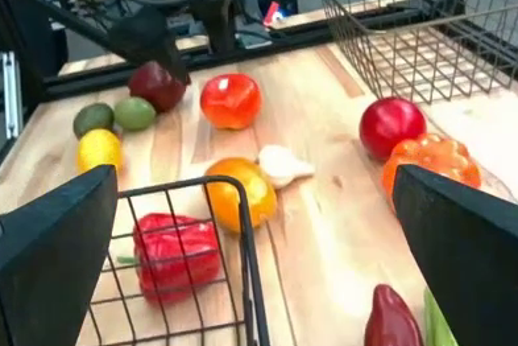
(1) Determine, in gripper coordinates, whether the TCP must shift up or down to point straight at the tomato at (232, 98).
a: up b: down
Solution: b: down
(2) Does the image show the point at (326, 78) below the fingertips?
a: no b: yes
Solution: a: no
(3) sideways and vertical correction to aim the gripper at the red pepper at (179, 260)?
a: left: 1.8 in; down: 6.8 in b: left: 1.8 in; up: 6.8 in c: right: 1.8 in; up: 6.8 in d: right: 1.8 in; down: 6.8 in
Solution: a: left: 1.8 in; down: 6.8 in
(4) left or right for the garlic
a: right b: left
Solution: a: right
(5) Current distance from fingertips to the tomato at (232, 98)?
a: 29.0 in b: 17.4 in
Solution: b: 17.4 in
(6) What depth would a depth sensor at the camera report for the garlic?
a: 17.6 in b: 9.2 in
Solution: a: 17.6 in
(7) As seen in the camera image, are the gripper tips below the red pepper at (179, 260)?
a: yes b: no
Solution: b: no
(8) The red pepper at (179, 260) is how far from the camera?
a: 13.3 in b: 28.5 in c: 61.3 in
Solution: a: 13.3 in
